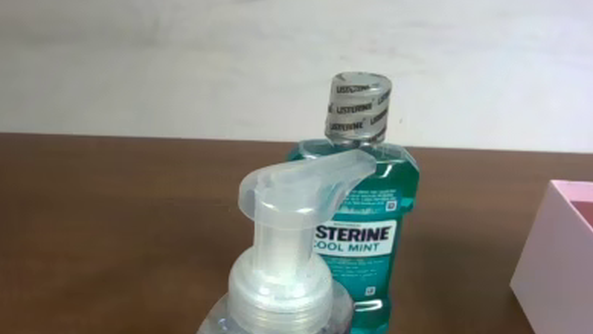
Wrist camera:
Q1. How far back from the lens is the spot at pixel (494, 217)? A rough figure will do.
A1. 50 centimeters

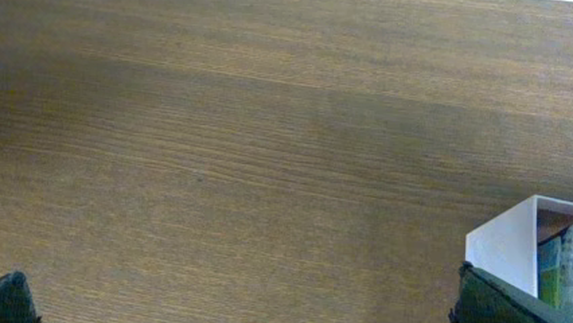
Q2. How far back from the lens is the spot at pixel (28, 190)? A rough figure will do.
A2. 35 centimeters

